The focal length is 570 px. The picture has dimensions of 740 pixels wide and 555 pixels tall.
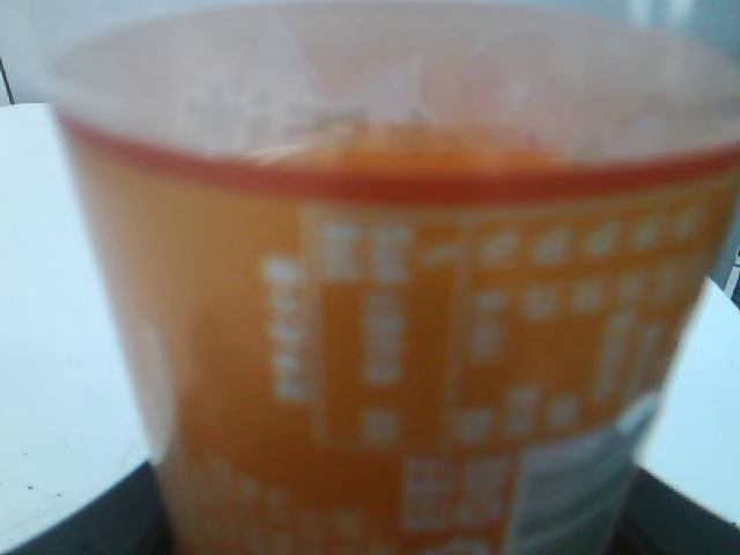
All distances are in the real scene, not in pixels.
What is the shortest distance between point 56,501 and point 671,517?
6.29 inches

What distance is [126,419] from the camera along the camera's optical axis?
0.188 m

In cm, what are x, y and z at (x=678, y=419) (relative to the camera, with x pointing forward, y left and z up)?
(20.5, -10.9, -5.6)

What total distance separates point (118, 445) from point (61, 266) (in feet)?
0.332

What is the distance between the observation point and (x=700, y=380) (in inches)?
8.85

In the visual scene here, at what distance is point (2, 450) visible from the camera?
0.172 meters

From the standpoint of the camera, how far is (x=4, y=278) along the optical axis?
23.3 centimetres

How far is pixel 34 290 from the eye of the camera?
23.1cm

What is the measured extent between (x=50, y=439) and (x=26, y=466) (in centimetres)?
1.1

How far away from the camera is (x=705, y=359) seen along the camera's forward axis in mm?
236

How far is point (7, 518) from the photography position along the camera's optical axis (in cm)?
15.6

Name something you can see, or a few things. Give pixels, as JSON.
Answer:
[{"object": "bottle", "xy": [393, 346]}]

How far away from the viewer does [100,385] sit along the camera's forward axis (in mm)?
198

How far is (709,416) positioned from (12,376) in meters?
0.247

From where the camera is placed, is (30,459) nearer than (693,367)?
Yes

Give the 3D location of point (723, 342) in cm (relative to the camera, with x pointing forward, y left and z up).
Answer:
(24.9, -15.2, -3.5)
